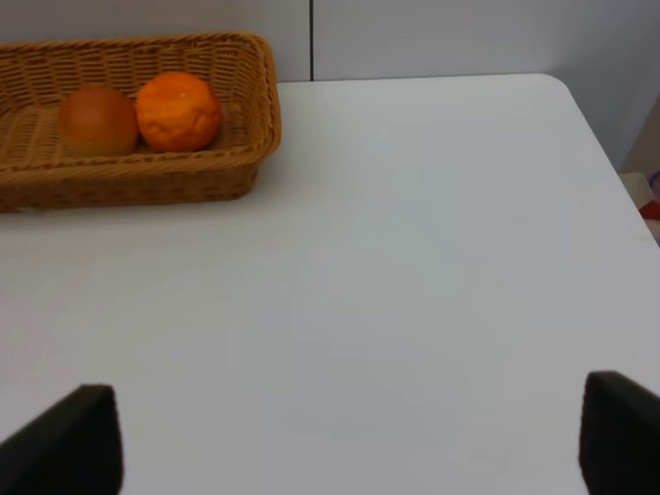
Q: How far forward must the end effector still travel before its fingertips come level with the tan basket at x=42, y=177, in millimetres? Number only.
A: 350
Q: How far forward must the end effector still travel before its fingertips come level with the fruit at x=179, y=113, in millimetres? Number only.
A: 421
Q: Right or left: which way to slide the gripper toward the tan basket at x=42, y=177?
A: left
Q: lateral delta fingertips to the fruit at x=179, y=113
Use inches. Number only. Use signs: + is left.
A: 5.0
